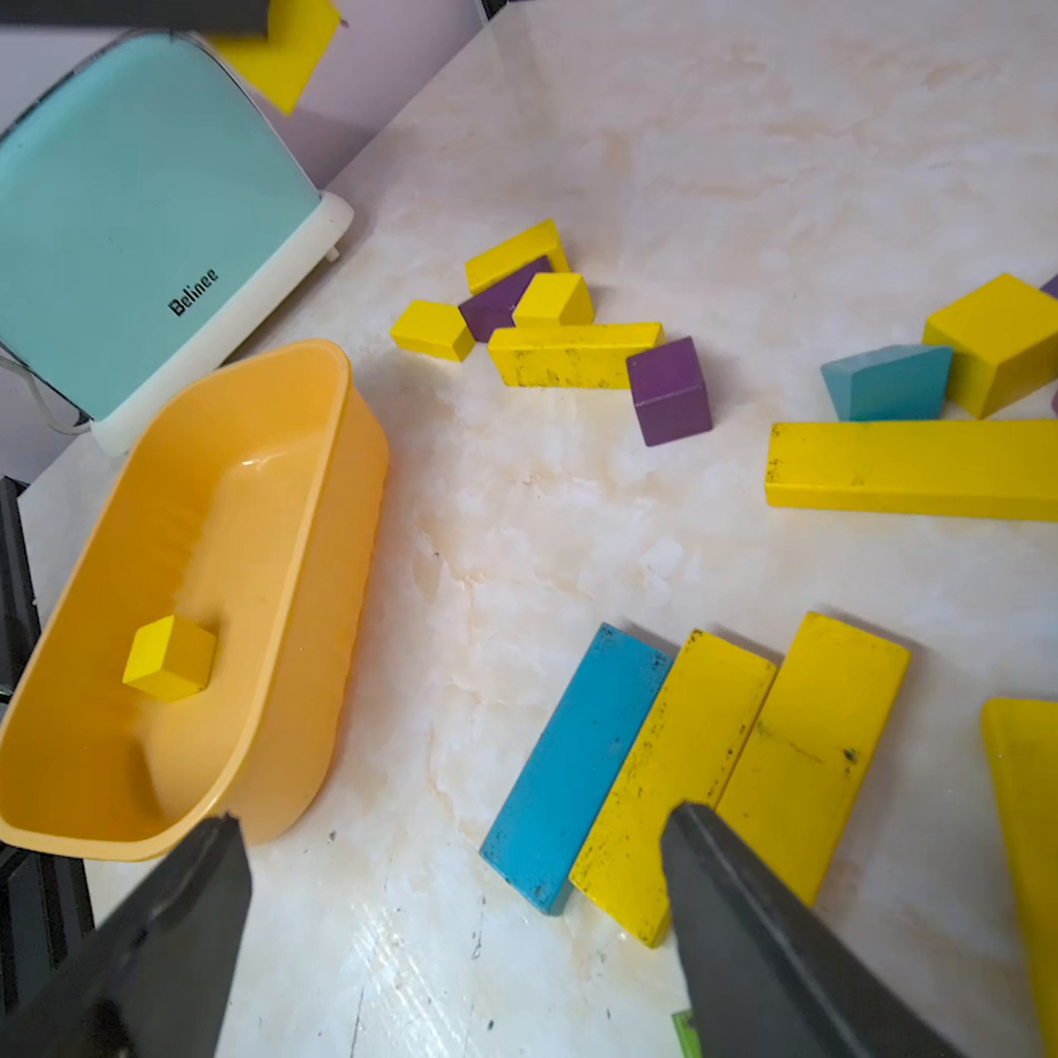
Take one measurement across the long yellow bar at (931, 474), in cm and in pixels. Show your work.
Actual size ≈ 3.1 cm
Edge pixels: (931, 421), (931, 514)
Size in the image = 514 - 421 = 93 px
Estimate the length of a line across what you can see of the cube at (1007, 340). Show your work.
Actual size ≈ 3.9 cm
Edge pixels: (978, 289), (1035, 390)
Size in the image = √((1035 - 978)² + (390 - 289)²) = 116 px
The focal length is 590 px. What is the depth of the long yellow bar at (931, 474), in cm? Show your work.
Depth = focal length × actual size / size in the image = 590 × 3.1 / 93 = 19.7 cm
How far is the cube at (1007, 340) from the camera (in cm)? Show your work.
Depth = focal length × actual size / size in the image = 590 × 3.9 / 116 = 19.8 cm
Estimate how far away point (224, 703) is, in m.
0.311
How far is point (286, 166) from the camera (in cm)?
46.0
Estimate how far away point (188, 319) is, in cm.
46.0
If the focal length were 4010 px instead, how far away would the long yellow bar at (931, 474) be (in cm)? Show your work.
Depth = focal length × actual size / size in the image = 4010 × 3.1 / 93 = 133.7 cm
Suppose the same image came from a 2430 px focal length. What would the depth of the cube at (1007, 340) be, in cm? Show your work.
Depth = focal length × actual size / size in the image = 2430 × 3.9 / 116 = 81.7 cm
